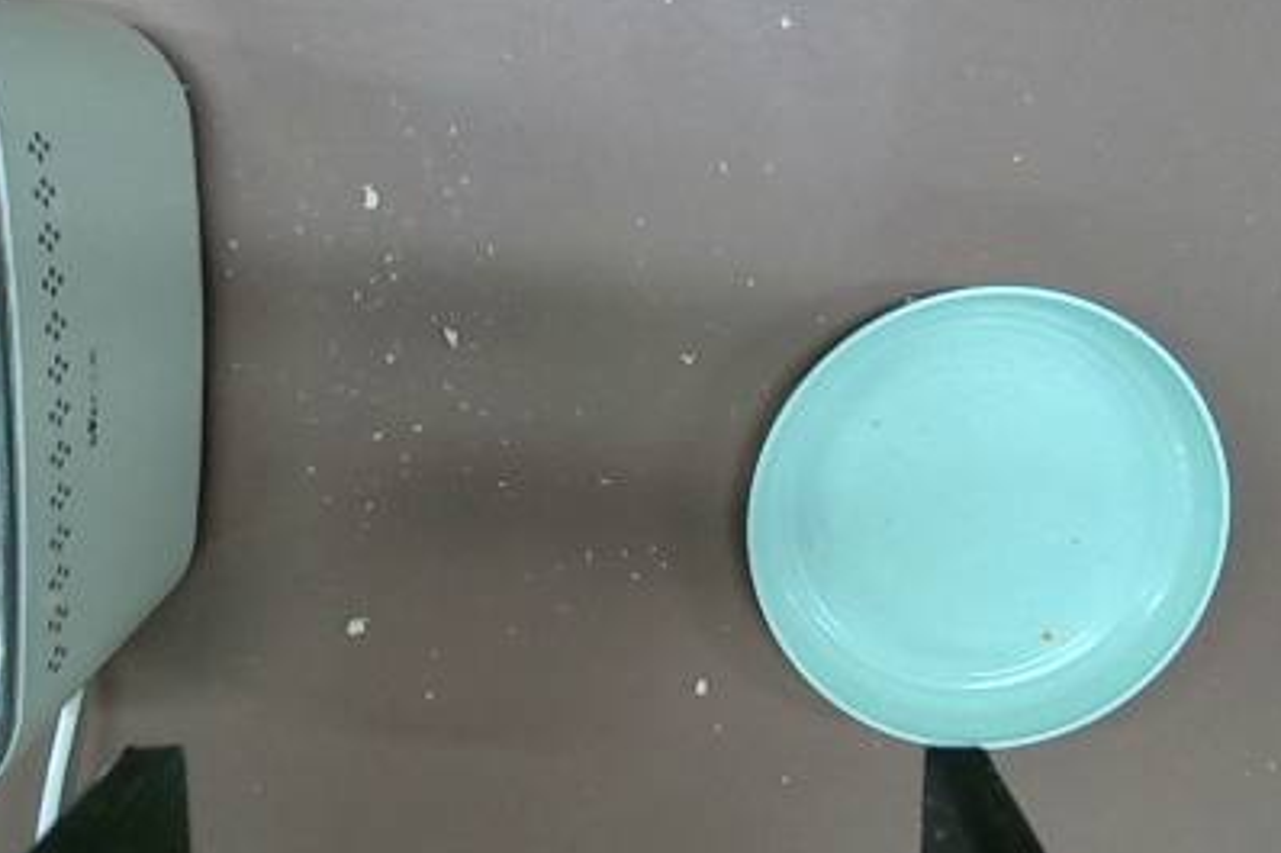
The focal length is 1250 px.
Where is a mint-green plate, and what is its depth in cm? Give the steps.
Pixel: (989, 497)
Edge pixels: (748, 516), (1227, 516)
Size in the image = 1227 - 748 = 479 px
True size ~ 20.0 cm
Depth = focal length * true size / size in the image = 1250 * 20.0 / 479 = 52.2 cm
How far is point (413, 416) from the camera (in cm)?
52.2
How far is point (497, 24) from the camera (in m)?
0.496
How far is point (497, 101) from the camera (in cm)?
50.1
